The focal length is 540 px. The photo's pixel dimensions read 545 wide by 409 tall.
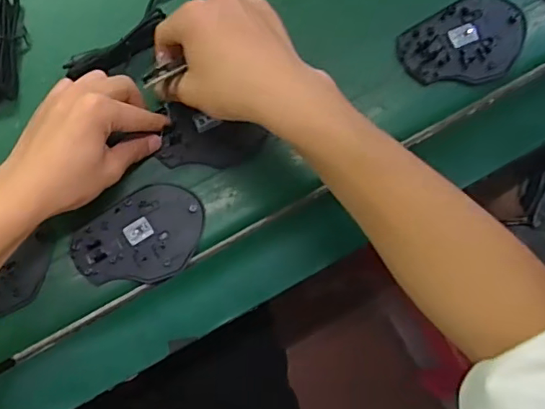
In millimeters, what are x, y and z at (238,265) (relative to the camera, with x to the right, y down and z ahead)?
(-31, 50, 447)

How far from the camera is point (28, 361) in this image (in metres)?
0.399

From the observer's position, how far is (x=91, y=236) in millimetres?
421

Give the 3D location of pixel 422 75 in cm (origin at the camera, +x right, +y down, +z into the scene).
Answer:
(12.2, -11.1, 51.7)

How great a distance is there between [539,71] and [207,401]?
43.9 cm

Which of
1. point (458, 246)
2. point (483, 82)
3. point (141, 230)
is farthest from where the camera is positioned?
point (483, 82)

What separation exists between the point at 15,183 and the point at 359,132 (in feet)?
0.742

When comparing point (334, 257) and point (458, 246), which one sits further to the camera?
point (334, 257)

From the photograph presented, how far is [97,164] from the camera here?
37.3 centimetres

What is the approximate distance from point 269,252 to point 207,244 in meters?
0.051

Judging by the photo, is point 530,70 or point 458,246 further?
point 530,70

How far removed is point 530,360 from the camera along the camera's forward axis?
346mm

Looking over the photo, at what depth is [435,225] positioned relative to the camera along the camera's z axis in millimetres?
381

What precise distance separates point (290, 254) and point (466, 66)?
23.3 cm

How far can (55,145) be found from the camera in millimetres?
355

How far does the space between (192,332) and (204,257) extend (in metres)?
0.062

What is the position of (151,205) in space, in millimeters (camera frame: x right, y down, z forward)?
(-102, 1, 439)

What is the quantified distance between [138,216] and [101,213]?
0.102 ft

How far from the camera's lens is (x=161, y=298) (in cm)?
42.6

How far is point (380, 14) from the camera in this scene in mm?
527

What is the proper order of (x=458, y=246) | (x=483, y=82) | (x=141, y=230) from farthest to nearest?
(x=483, y=82), (x=141, y=230), (x=458, y=246)

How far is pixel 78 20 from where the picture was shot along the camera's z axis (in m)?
0.465

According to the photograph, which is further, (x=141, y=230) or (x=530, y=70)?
(x=530, y=70)
